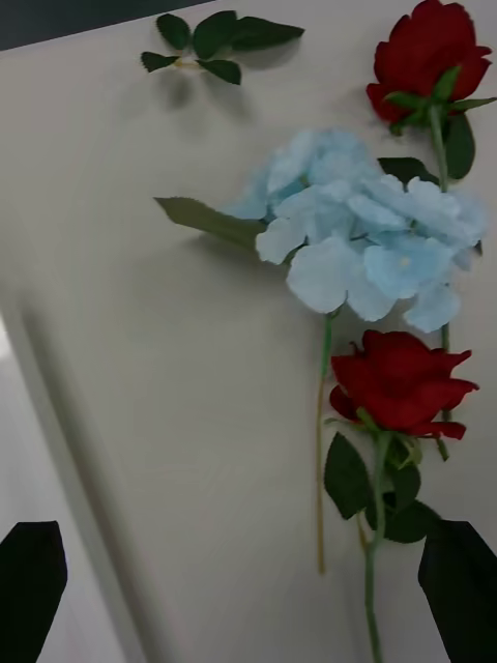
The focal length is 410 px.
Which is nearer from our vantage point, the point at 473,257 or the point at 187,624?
the point at 187,624

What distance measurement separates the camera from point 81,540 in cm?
24.4

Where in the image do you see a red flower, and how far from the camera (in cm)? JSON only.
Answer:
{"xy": [398, 378], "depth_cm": 24.2}

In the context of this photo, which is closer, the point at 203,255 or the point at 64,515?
the point at 64,515

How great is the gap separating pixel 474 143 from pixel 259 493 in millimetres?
355

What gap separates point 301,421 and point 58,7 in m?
0.390

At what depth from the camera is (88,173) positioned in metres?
0.310

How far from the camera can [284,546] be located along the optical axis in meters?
0.277

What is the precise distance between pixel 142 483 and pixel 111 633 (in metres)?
0.085

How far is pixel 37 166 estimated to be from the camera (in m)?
0.306

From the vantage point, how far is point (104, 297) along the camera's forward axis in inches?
11.57

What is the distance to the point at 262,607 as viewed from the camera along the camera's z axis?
0.268 metres

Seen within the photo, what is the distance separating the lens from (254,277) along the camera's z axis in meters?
0.312

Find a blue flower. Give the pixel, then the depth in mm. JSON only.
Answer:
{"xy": [357, 243], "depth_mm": 224}

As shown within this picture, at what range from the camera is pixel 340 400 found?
0.927ft

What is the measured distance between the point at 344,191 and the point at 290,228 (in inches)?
1.42

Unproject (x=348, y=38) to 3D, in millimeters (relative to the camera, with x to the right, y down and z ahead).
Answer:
(94, -269, 369)

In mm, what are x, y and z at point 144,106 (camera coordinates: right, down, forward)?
(-83, -184, 327)

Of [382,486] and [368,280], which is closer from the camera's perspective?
[368,280]
